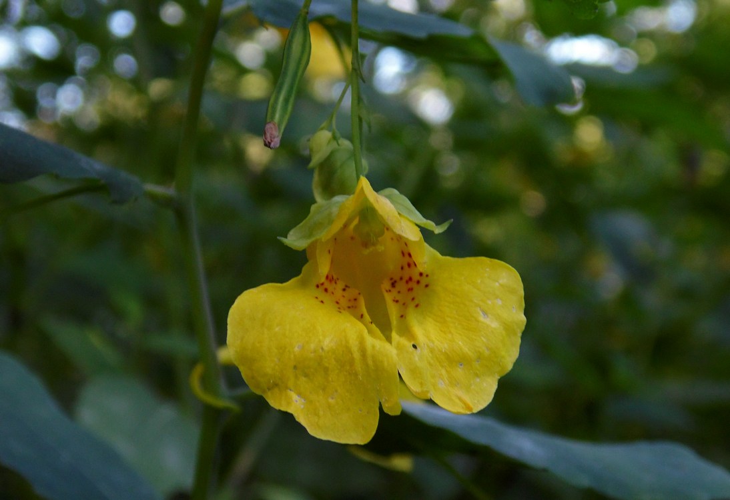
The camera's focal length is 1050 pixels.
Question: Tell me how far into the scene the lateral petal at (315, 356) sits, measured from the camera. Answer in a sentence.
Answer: I'd estimate 9.6 cm.

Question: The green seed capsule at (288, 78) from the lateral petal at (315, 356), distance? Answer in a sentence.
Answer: My estimate is 2.8 cm.

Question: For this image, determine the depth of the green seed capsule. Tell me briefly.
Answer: Somewhere near 10.4 cm.

